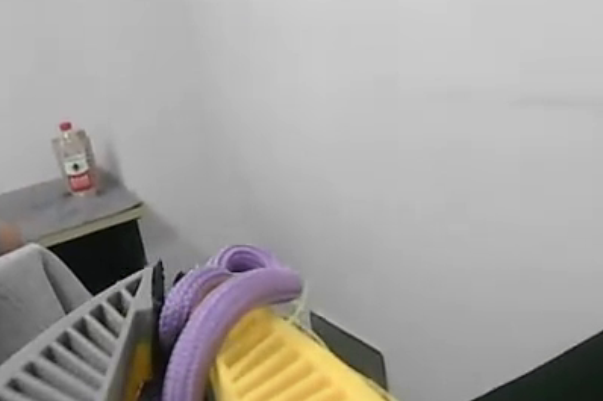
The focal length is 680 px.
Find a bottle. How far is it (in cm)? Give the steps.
Position in the image: (73, 147)
Edge pixels: (65, 121), (85, 192)
Size in the image = sqrt((85 - 65)^2 + (192 - 121)^2) = 74 px
Physical size: about 22.4 cm
Distance = focal length * physical size / size in the image = 680 * 22.4 / 74 = 205.8 cm
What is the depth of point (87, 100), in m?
2.115
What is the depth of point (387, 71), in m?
1.182
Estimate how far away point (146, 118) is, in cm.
202.5
